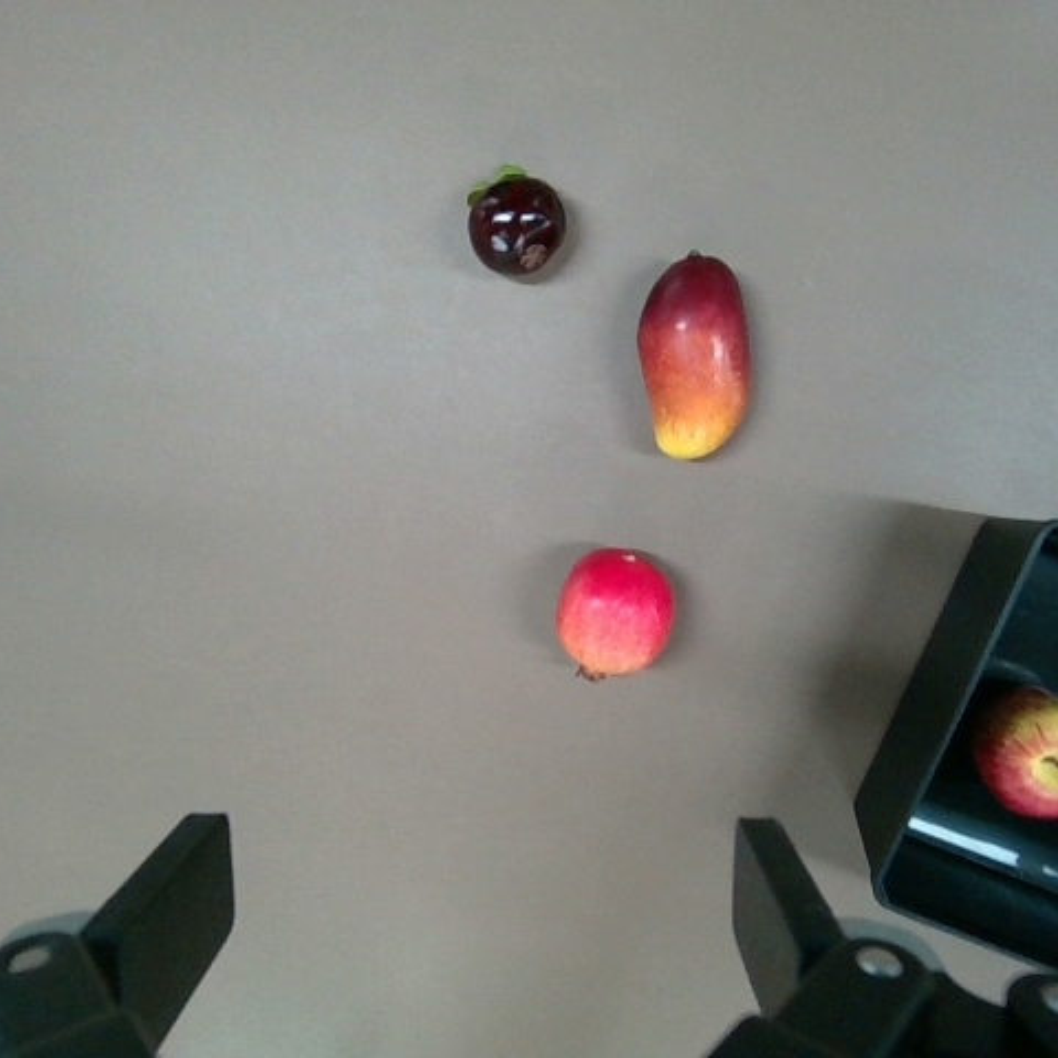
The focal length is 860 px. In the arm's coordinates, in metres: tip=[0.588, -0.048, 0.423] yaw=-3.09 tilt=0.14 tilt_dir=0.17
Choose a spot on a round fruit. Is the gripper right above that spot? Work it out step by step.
Round fruit: pixel (613, 600)
Spot straight below the gripper: (605, 576)
Offset right in the image ~ 0.005 m
Offset up in the image ~ -0.014 m
Image right, in the arm's axes = (cos(yaw), sin(yaw)) = (cos(-3.09), sin(-3.09)) = (-0.999, -0.052)
Image up, in the arm's axes = (-sin(yaw), cos(yaw)) = (0.052, -0.999)
Move = offset right * image right + offset up * image up = 0.005 * (-0.999, -0.052) + (-0.014) * (0.052, -0.999) = (-0.006, 0.014) m
New position = tip + move = (0.588, -0.048) + (-0.006, 0.014) = (0.582, -0.034) m
Length of the move = sqrt((-0.006)**2 + 0.014**2) = 0.015 m
Lined up (within 0.02 m)? 0.015 < 0.02, so yes
